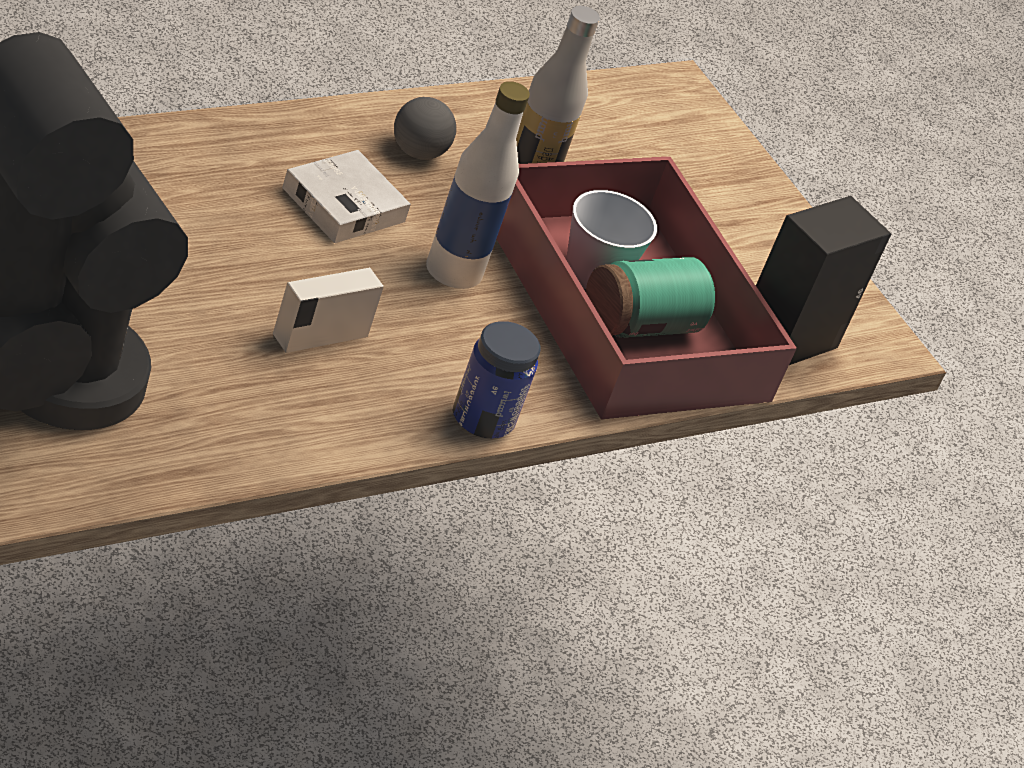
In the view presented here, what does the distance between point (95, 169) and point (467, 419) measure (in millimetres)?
502

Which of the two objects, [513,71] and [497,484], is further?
[513,71]

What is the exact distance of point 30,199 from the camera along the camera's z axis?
2.192m

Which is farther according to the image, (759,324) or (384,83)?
(384,83)

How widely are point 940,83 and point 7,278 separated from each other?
262.6cm

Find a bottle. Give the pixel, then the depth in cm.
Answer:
(558, 94), 275.9 cm

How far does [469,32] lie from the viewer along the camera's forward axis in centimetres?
433.3

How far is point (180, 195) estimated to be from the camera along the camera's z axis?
106.64 inches

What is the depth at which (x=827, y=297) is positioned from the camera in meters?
2.722

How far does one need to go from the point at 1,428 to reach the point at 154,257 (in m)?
0.223

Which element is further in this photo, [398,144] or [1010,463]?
[1010,463]

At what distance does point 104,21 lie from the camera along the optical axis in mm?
4088

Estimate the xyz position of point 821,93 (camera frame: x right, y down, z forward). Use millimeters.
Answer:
(518, -486, 4484)

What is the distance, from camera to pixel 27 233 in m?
2.258

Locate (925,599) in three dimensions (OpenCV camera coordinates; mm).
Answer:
(560, 292, 3632)

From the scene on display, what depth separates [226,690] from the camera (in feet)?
10.434

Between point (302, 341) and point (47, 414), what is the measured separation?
283 mm

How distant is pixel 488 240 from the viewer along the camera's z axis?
8.814 feet
